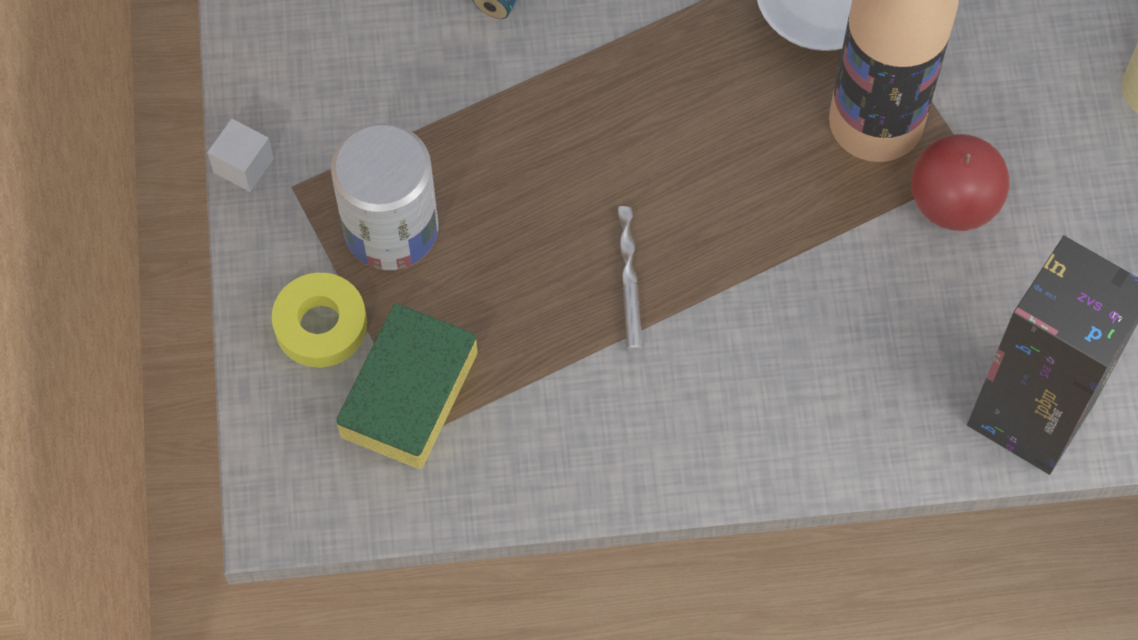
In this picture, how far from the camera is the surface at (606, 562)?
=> 2.46 metres
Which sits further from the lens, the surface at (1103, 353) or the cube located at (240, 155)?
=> The cube located at (240, 155)
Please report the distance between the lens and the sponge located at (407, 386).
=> 1.76 metres
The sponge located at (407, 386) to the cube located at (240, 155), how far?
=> 0.24 metres
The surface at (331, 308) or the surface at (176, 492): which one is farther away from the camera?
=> The surface at (176, 492)
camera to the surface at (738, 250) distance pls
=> 1.85 metres
